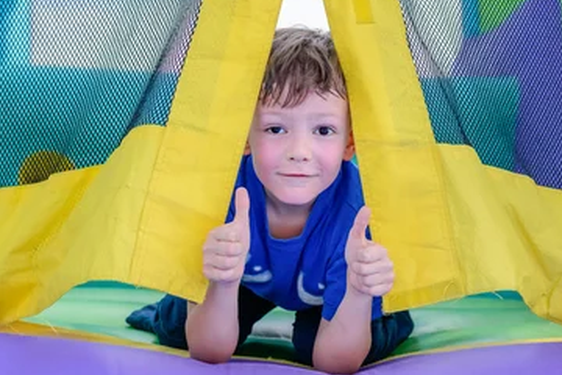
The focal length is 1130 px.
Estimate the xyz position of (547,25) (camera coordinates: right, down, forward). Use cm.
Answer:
(33, -20, 139)

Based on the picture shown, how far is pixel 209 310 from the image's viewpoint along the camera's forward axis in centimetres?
132

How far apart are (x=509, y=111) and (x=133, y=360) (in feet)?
1.81

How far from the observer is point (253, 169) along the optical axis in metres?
1.42

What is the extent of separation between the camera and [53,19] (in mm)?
1339

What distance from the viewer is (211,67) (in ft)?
4.21

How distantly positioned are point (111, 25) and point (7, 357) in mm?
403

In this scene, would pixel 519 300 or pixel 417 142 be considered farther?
pixel 519 300

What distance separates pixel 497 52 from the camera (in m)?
1.38

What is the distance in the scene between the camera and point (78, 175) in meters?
1.36

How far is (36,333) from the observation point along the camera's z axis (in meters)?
1.40

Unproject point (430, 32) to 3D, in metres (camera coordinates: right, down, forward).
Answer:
(0.18, -0.19, 1.36)

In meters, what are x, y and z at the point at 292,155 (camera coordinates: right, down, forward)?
(0.01, -0.04, 1.28)

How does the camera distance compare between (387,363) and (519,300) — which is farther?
(519,300)

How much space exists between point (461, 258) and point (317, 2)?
2.40 meters

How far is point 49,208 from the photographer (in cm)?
136

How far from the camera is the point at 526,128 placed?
4.57 feet

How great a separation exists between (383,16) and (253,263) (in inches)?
13.9

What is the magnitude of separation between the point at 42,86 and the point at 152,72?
136 millimetres

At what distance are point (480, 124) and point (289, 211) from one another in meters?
0.26

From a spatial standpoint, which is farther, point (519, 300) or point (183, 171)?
point (519, 300)
